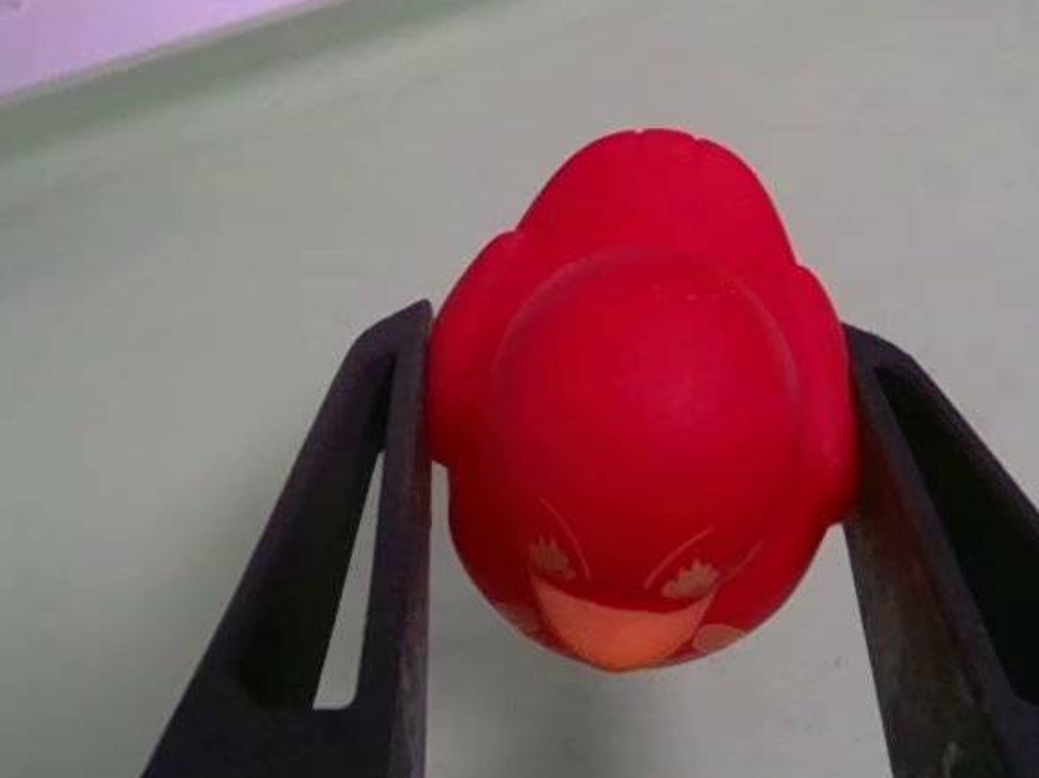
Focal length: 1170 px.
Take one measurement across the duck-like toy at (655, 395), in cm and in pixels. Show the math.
Actual size ≈ 4.5 cm
Opposite edges: (452, 515), (827, 296)
Size in the image = √((827 - 452)² + (515 - 296)²) = 434 px
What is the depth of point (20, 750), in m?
0.174
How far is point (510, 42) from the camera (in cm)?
24.4
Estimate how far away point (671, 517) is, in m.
0.100
